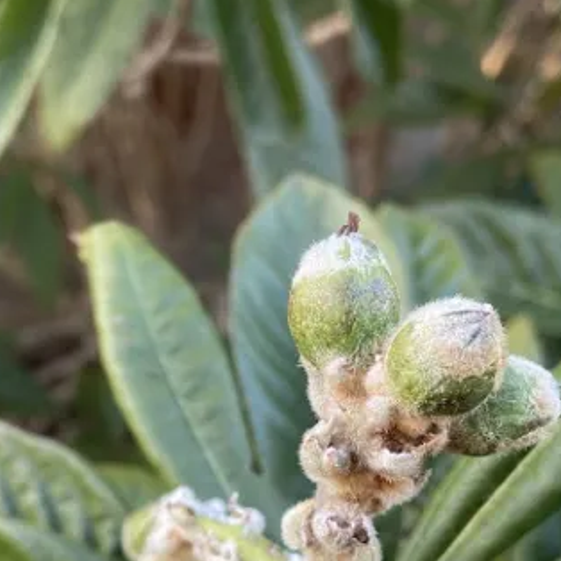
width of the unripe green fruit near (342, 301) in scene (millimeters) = 14
